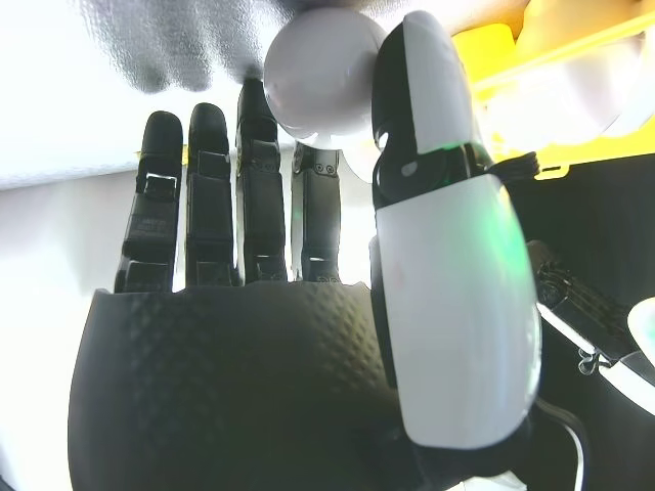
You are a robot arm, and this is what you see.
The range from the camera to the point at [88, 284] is 332 millimetres.
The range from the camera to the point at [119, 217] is 343 millimetres.
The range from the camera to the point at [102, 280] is 338 millimetres.
